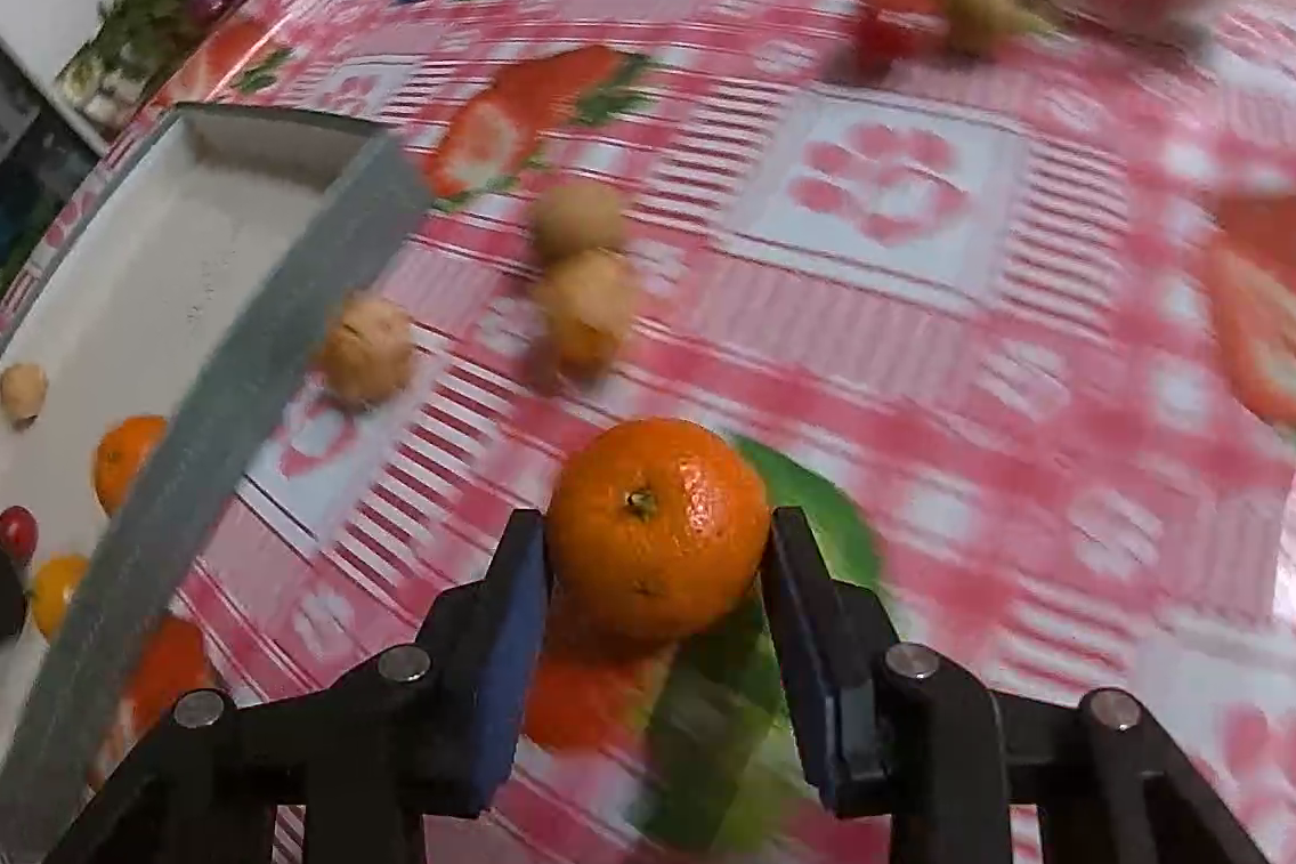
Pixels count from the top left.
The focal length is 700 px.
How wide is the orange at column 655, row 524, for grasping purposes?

Roughly 34 mm.

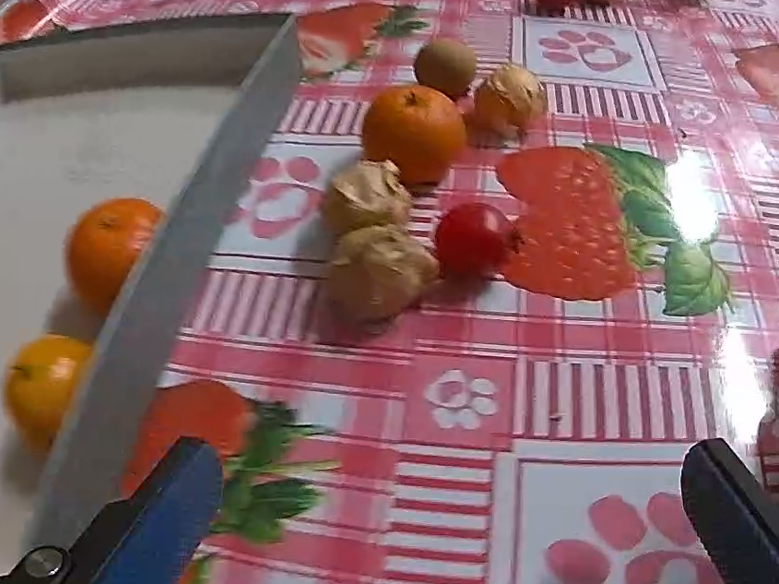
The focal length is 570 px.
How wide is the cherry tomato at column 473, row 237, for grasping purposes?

Roughly 24 mm.

